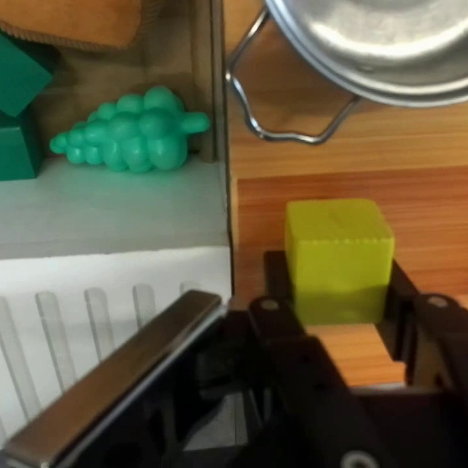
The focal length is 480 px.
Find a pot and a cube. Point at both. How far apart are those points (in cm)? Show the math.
Pot: at (413, 52), depth ≈ 14.4 cm
Cube: at (337, 234), depth ≈ 14.3 cm
Gap in the image plane ≈ 6.0 cm
Depth gap = 14.4 - 14.3 = 0.1 cm
Total distance = sqrt(gap in the image plane^2 + depth gap^2) = sqrt(6.0^2 + 0.1^2) = 6.0 cm
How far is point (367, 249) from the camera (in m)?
0.14
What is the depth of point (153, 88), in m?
0.23
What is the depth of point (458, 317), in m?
0.12
